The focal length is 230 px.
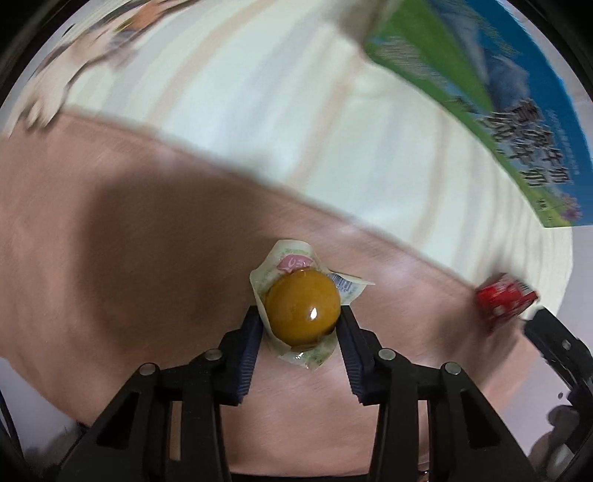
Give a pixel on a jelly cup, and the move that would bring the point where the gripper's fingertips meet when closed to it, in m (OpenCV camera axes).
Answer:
(302,311), offset (0.002, -0.008, -0.033)

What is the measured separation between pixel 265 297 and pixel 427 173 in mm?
140

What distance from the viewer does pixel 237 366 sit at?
7.4cm

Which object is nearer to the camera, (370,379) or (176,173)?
(370,379)

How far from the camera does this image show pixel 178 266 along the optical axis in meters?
0.120

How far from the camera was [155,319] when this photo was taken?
0.117m

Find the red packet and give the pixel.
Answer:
(504,298)

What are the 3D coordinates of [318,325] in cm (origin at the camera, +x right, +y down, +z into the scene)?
(0.9, 3.4, 10.0)

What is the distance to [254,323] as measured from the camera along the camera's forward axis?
10.1cm

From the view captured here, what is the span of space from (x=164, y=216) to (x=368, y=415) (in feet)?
0.675

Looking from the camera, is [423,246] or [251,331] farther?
[423,246]

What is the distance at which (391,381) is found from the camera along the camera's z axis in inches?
2.48

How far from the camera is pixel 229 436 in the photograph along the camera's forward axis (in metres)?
0.124

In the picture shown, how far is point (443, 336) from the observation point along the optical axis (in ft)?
0.481

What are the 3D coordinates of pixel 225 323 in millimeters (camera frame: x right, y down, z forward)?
(-43, 43, 126)

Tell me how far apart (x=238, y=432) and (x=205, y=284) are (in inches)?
4.55

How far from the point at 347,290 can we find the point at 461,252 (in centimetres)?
10.7

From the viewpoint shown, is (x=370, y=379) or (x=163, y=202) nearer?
(x=370, y=379)

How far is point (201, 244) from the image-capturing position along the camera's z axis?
123 millimetres
